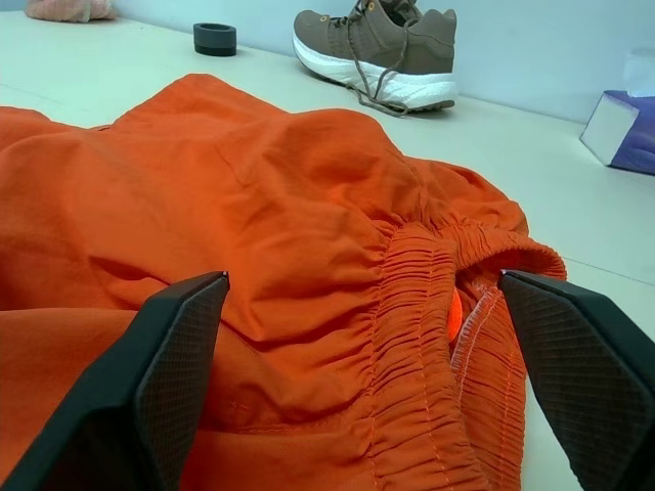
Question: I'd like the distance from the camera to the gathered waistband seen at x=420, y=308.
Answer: It's 13.5 cm away.

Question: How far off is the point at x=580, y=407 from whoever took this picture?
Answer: Approximately 7.1 cm.

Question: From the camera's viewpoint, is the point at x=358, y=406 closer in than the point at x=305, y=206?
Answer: Yes

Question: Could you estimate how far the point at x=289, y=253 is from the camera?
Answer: It's about 14.5 cm away.

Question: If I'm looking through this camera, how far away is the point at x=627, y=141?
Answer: Its depth is about 42.2 cm.

